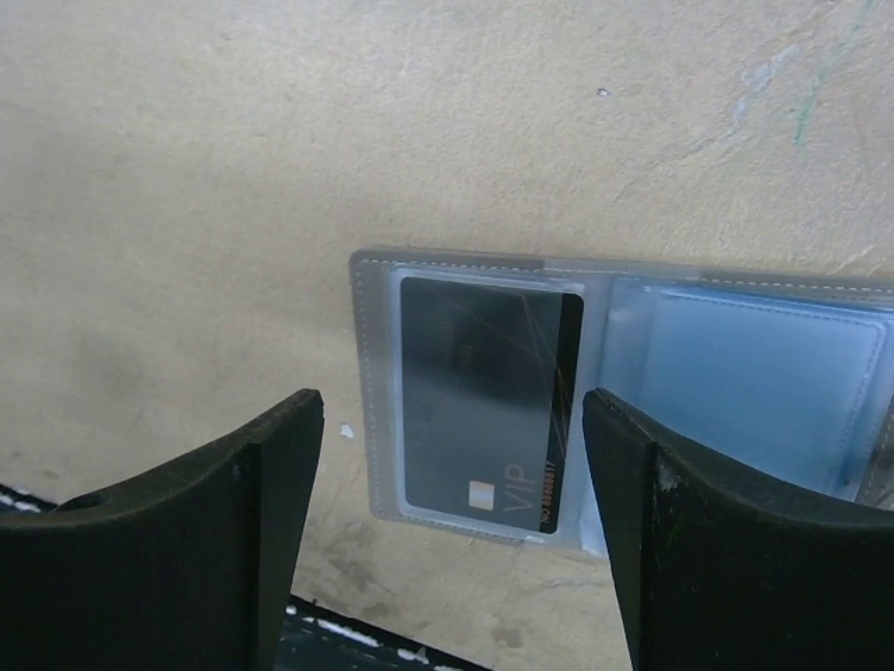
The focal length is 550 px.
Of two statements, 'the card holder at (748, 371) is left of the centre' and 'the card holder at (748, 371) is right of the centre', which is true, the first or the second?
the second
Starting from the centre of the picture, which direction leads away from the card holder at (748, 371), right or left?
left
